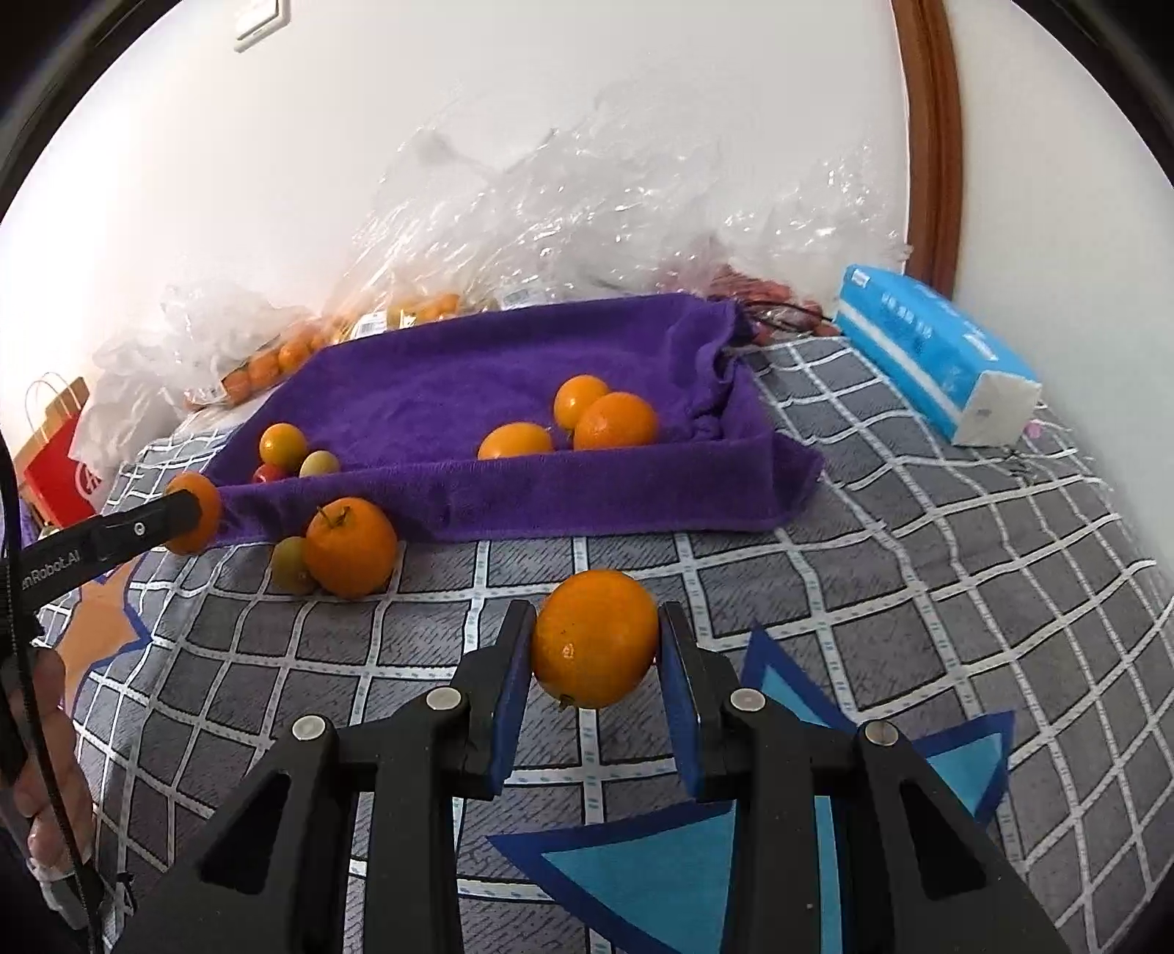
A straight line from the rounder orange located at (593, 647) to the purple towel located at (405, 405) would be 26.1 cm long.
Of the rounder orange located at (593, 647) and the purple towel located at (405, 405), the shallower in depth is the rounder orange.
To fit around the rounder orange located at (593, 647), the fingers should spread 2.9 cm.
